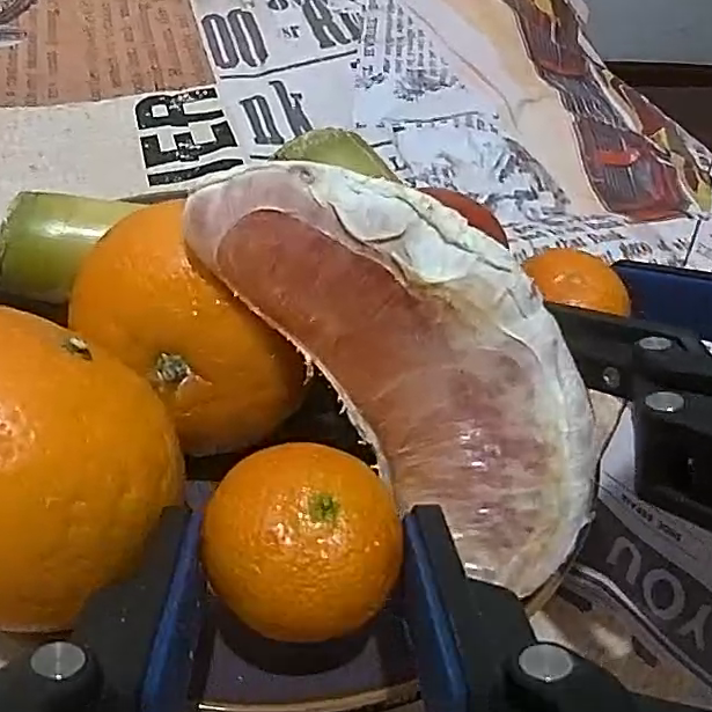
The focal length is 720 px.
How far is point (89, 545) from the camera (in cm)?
11.2
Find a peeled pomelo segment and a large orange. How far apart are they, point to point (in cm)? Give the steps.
Peeled pomelo segment: pixel (424, 323), depth ≈ 13.4 cm
Large orange: pixel (13, 464), depth ≈ 10.6 cm
Offset in the image plane ≈ 7.3 cm
Depth offset = 13.4 - 10.6 = 2.8 cm
Total distance = √(offset in the image plane² + depth offset²) = √(7.3² + 2.8²) = 7.8 cm
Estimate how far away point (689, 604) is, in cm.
17.5
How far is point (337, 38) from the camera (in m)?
0.364
